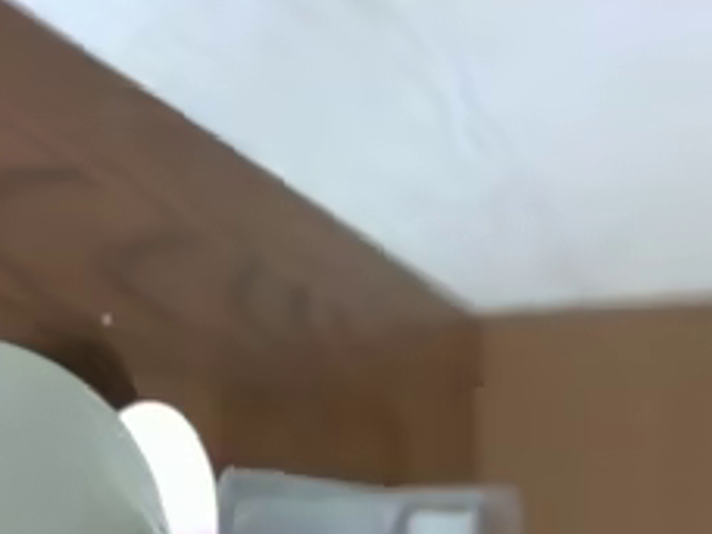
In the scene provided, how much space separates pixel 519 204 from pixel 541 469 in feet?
1.411

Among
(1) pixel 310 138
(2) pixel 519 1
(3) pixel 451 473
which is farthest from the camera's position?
(3) pixel 451 473

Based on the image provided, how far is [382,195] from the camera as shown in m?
0.762

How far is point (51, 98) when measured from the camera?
490 mm

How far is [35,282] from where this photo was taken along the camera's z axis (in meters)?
0.465

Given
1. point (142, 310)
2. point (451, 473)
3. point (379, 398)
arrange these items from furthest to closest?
point (451, 473) > point (379, 398) > point (142, 310)

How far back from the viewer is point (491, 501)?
84.0cm

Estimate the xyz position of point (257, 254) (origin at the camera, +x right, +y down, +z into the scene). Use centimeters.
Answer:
(-6.8, -0.8, 68.4)

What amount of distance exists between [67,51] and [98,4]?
0.041 metres

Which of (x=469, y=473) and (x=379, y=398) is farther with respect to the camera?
(x=469, y=473)

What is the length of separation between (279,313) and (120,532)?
2.029 ft

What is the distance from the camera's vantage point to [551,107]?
618 mm

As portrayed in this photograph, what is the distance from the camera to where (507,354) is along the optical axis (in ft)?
3.833

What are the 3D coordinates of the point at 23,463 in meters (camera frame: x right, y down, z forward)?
(-0.031, 0.018, 0.089)

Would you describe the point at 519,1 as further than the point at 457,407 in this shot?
No

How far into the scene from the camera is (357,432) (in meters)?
0.816

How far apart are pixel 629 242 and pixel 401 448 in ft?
0.848

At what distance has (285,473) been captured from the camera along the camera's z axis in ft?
2.257

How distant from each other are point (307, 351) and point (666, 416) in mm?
511

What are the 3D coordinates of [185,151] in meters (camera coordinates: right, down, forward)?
(-0.103, -0.069, 0.608)

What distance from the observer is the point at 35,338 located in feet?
1.511

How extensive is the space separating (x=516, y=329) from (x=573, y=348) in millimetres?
64

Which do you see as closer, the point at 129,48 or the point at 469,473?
the point at 129,48
